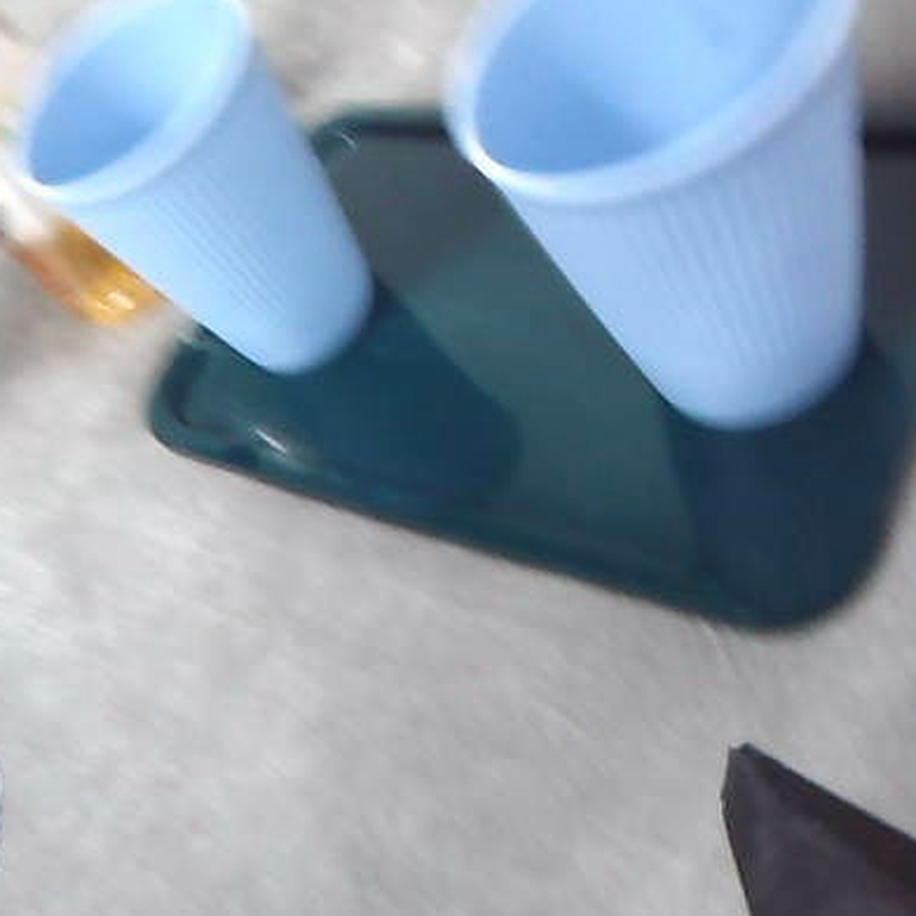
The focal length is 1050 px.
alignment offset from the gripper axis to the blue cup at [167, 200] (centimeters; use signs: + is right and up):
[-5.7, 5.0]
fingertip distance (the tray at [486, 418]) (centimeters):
22.7
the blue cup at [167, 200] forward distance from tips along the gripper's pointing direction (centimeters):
21.9
